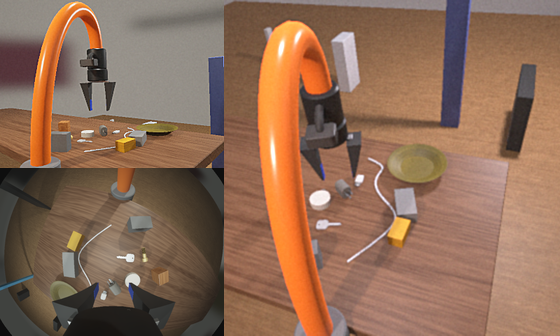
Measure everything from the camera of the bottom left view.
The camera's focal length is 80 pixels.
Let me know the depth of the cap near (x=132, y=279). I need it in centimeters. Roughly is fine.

24 centimeters

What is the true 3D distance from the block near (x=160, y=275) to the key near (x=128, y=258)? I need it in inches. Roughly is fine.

5 inches

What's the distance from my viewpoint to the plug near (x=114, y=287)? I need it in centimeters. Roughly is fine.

22 centimeters

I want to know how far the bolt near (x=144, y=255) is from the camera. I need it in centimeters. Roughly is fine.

24 centimeters

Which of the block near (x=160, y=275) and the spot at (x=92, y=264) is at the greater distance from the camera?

the spot at (x=92, y=264)

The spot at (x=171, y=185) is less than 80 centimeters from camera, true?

nope

